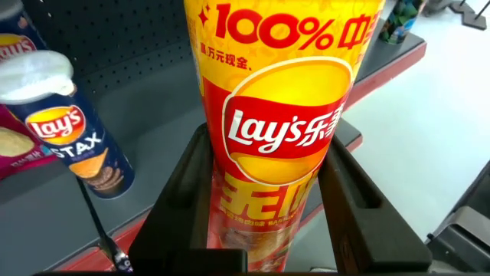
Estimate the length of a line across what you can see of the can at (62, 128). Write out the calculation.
Actual size ~ 19.7 cm
Edge pixels: (19, 55), (103, 198)
Size in pixels = sqrt((103 - 19)**2 + (198 - 55)**2) = 166 px
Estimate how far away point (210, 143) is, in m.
0.104
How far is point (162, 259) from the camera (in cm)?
6.1
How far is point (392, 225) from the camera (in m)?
0.070
